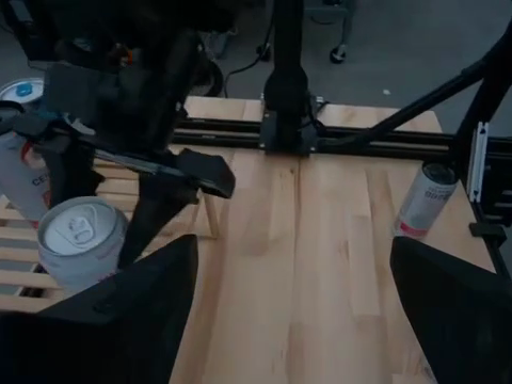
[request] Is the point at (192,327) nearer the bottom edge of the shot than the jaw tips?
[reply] Yes.
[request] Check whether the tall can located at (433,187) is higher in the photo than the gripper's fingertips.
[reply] Yes.
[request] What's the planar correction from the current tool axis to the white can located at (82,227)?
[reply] 14.8 cm to the left, 5.2 cm down.
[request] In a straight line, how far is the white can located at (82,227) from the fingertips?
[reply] ~20.3 cm.
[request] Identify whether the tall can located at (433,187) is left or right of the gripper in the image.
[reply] Right.
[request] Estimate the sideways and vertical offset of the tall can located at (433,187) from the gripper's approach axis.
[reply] 22.2 cm to the right, 10.2 cm down.
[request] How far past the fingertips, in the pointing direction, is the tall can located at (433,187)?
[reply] ~37.4 cm.
